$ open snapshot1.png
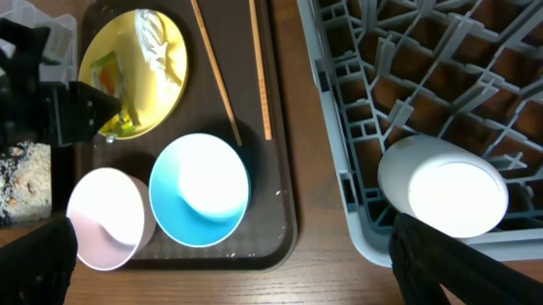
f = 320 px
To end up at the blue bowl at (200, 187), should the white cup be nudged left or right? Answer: left
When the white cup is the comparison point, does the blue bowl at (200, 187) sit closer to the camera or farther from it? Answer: farther
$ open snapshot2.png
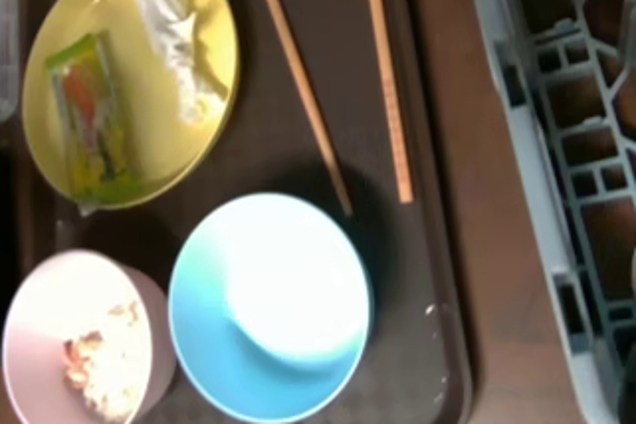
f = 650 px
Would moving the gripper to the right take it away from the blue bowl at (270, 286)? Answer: Yes.
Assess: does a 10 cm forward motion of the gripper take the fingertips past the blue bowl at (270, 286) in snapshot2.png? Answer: No.
